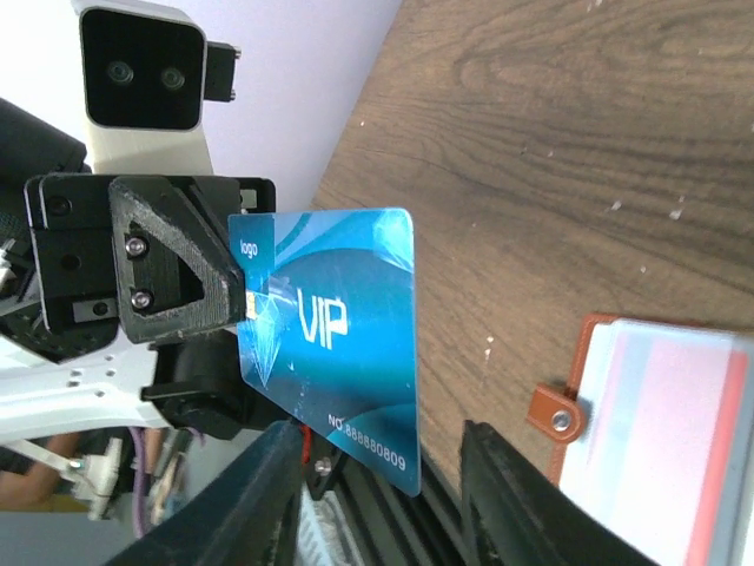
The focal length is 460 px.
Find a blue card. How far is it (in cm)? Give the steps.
Pixel: (328, 330)
Opposite edges: (320, 211), (329, 440)
Span in pixels = sqrt((329 - 320)**2 + (440 - 211)**2) = 229 px
Physical span ~ 5.5 cm
Distance from the camera = focal length * physical span / span in pixels = 460 * 5.5 / 229 = 11.0 cm
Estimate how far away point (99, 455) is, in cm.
127.2
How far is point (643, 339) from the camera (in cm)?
21.0
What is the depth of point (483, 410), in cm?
29.0
